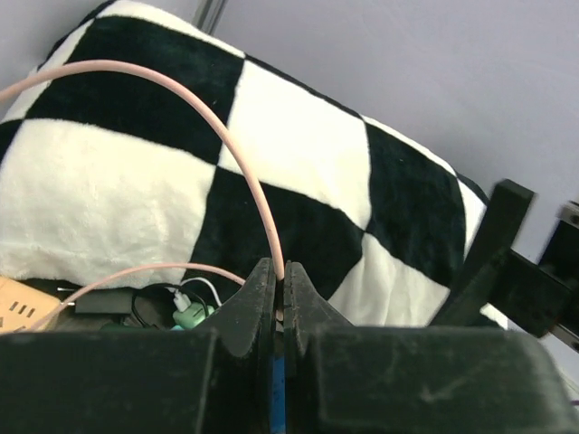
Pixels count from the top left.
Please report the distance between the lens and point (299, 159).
35.1 cm.
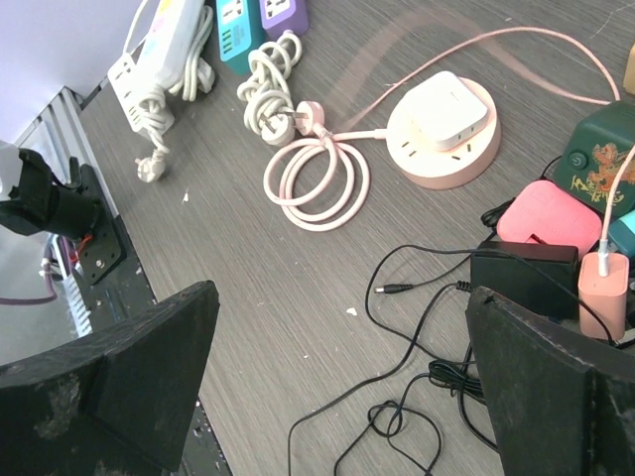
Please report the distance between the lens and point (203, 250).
51.6 cm.
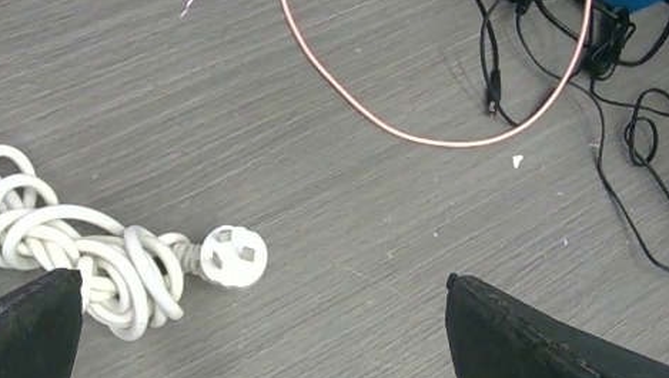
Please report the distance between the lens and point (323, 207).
38.2 cm.
